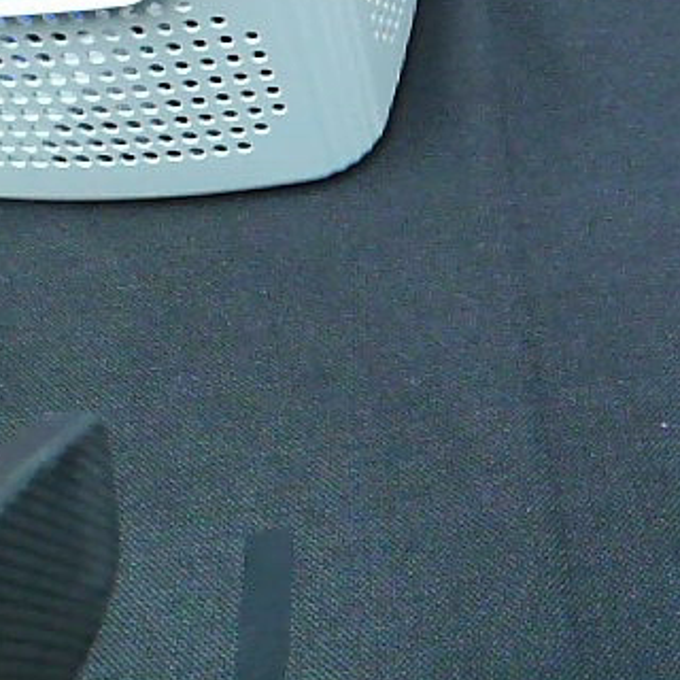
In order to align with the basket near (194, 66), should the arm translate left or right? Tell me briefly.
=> Confirmed: left.
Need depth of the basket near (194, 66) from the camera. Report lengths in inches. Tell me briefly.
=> The basket near (194, 66) sits about 16.3 in away.
